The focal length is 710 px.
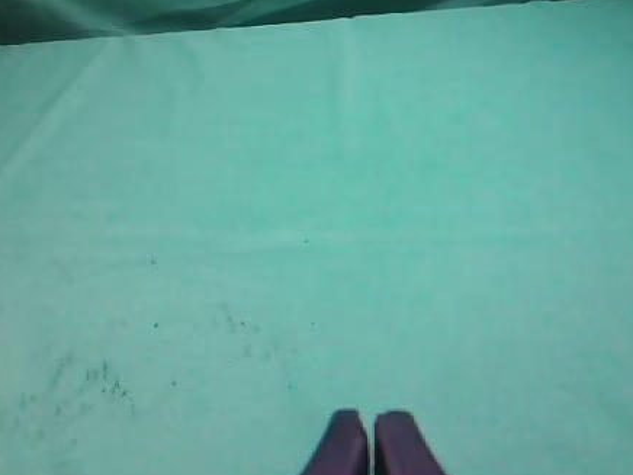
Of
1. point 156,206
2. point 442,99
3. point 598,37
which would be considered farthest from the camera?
point 598,37

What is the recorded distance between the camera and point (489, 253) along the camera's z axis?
1.188 feet

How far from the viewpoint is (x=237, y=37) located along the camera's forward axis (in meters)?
0.668

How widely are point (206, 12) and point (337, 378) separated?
0.518 meters

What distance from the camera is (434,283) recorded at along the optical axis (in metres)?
0.349

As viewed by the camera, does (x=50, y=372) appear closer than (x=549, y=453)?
No

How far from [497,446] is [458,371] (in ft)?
0.137

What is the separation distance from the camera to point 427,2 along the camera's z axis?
68.1cm

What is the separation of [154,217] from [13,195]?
11.1cm

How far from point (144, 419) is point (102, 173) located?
0.230 metres

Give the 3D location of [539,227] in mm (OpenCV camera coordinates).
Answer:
(119, -5, 374)

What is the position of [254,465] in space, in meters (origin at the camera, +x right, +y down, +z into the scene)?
(-0.024, 0.089, 0.279)

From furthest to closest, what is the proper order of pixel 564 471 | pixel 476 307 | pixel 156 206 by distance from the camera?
pixel 156 206
pixel 476 307
pixel 564 471

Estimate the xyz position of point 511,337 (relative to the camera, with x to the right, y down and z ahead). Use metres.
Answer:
(0.087, 0.045, 0.312)

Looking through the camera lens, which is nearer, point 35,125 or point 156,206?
point 156,206

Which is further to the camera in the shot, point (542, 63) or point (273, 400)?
point (542, 63)

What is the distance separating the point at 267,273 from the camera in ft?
1.236

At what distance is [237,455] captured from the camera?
284 millimetres

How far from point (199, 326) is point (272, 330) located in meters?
0.037

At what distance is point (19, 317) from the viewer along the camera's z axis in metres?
0.379

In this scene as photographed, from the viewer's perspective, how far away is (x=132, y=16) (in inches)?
29.11

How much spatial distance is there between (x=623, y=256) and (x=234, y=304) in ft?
0.640

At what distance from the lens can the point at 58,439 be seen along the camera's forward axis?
30.6cm
